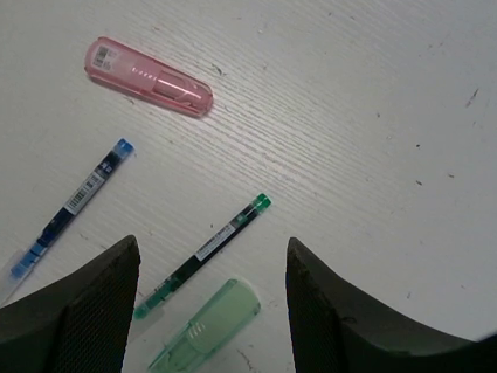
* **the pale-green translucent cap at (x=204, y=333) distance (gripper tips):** 14.9 cm
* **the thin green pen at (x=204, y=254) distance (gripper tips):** 14.2 cm
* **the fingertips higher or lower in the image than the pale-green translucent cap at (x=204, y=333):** higher
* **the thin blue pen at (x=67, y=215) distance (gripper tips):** 17.2 cm
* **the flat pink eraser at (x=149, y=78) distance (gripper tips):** 17.7 cm
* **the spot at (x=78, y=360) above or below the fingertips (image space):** below
